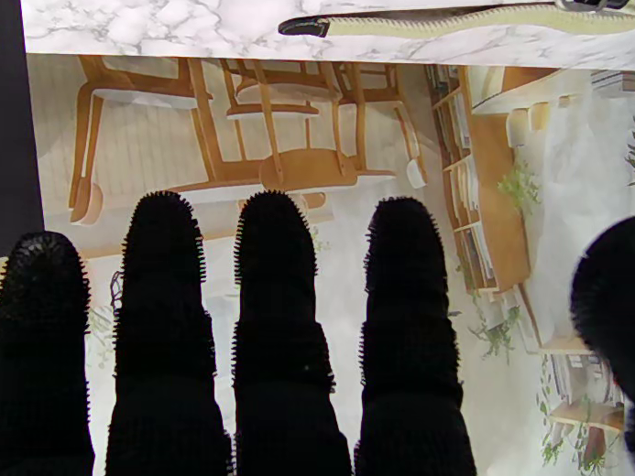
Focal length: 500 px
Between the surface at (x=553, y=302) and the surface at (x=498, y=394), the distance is 30.6 cm.
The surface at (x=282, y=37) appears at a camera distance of 41.5 cm.
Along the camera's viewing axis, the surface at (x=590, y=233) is 126.2 cm out.
